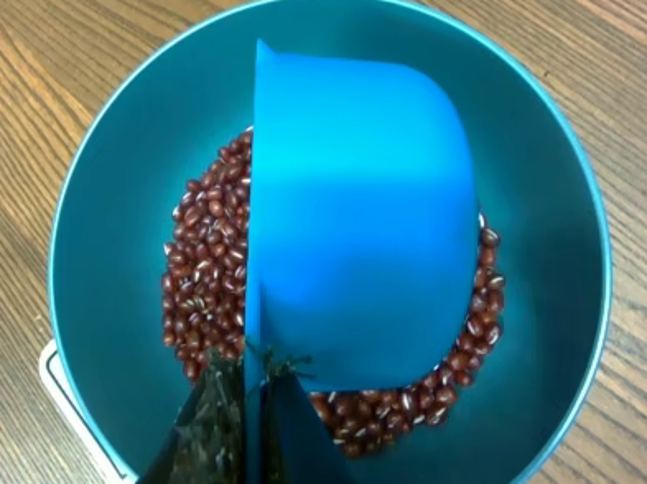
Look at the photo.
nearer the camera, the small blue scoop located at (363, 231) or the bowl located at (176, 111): small blue scoop
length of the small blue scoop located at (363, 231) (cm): 7
